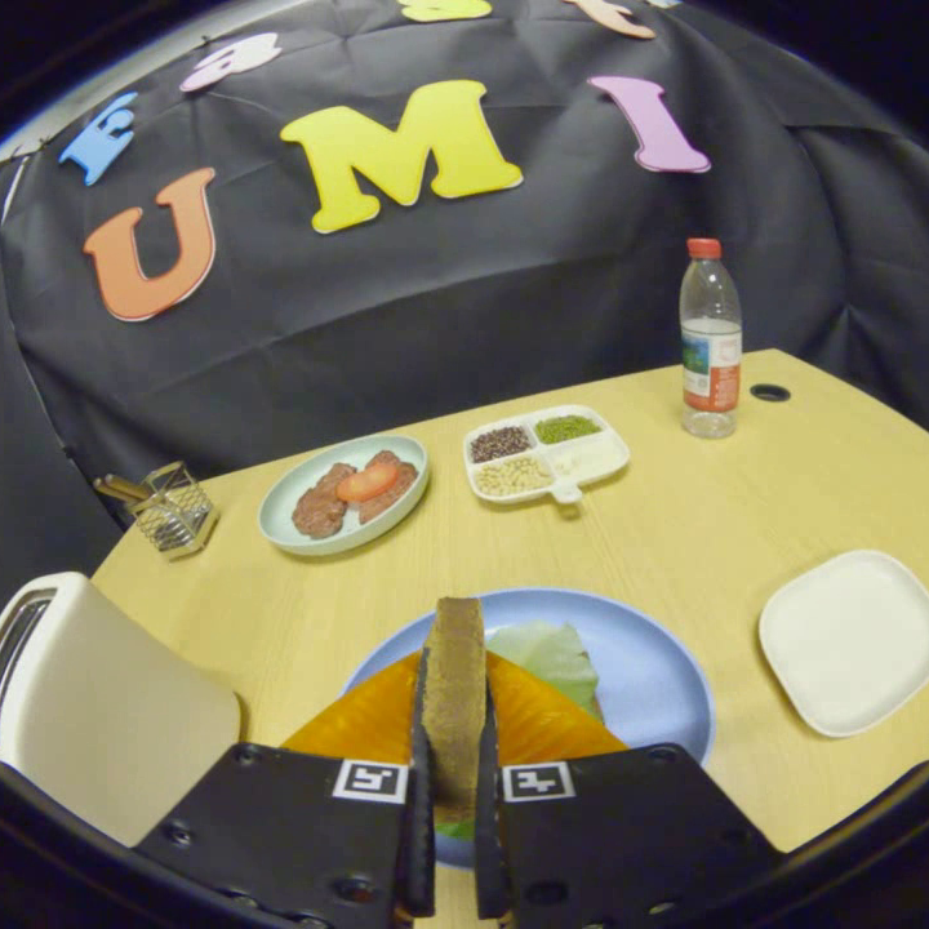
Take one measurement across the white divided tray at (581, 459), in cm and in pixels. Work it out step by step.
Physical size ≈ 16.7 cm
Edge pixels: (466, 474), (623, 442)
Apparent size = √((623 − 466)² + (474 − 442)²) = 160 px
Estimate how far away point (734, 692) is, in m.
0.164
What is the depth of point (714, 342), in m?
0.328
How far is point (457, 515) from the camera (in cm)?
39.3
